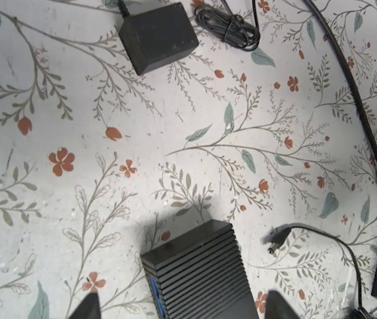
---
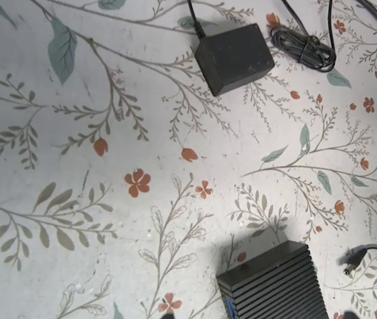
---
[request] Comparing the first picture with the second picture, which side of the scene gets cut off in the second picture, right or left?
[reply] right
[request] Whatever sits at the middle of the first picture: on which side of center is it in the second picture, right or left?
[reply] right
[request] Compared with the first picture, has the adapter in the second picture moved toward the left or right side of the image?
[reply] right
